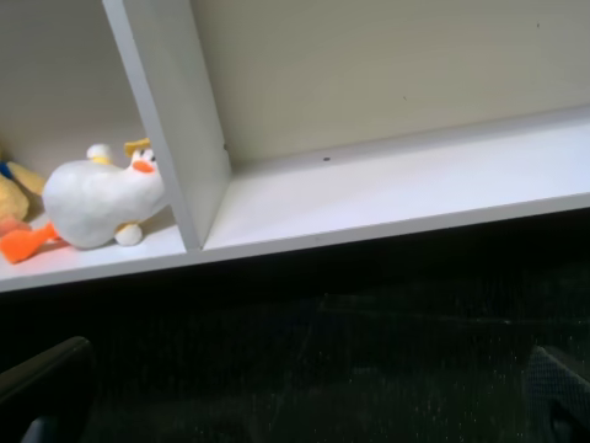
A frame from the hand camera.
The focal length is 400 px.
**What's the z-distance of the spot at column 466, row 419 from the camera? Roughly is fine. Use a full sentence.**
Relative to the camera, the spot at column 466, row 419 sits at a depth of 25 cm.

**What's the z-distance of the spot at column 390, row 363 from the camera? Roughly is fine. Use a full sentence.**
Relative to the camera, the spot at column 390, row 363 sits at a depth of 30 cm.

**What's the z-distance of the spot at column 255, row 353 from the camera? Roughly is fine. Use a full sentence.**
Relative to the camera, the spot at column 255, row 353 sits at a depth of 34 cm.

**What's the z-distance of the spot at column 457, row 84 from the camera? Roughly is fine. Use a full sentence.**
Relative to the camera, the spot at column 457, row 84 sits at a depth of 45 cm.

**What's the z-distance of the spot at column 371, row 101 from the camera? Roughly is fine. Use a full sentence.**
Relative to the camera, the spot at column 371, row 101 sits at a depth of 46 cm.

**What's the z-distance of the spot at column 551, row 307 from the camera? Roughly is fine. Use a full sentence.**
Relative to the camera, the spot at column 551, row 307 sits at a depth of 32 cm.

